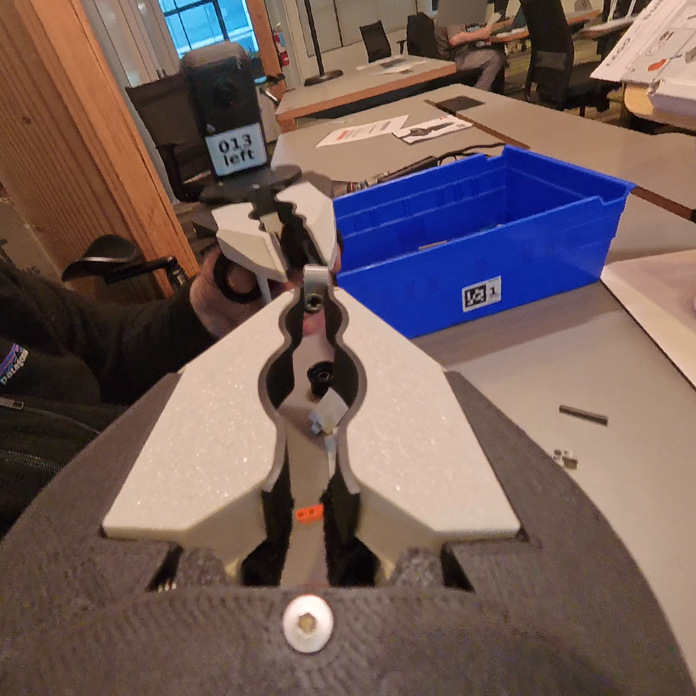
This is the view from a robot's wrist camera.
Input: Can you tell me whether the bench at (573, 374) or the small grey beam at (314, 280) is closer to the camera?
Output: small grey beam
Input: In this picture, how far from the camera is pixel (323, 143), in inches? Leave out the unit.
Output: 55.2
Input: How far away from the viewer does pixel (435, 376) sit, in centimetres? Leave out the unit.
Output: 9.6
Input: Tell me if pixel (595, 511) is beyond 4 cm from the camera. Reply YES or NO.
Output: YES.
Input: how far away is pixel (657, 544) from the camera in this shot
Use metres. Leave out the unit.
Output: 0.262
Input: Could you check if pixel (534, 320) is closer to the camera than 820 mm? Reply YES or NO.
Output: YES.
